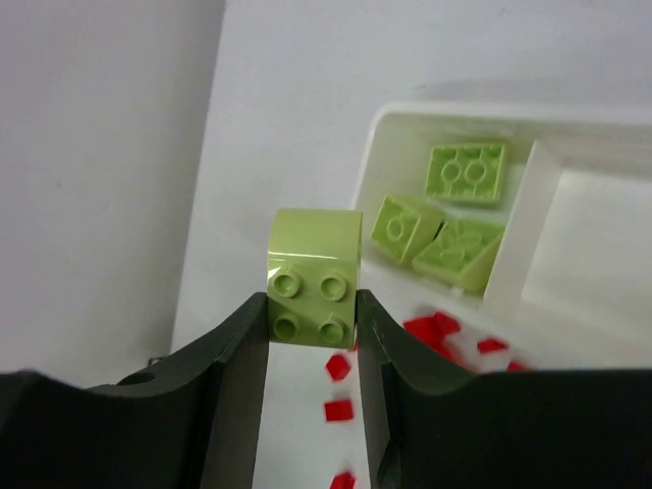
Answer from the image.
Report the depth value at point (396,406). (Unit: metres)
0.063 m
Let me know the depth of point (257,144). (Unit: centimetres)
47.6 cm
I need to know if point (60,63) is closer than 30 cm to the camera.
No
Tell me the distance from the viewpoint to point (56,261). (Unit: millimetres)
582 mm
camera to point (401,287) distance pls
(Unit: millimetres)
213 mm
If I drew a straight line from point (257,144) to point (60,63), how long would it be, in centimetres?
31.1 cm
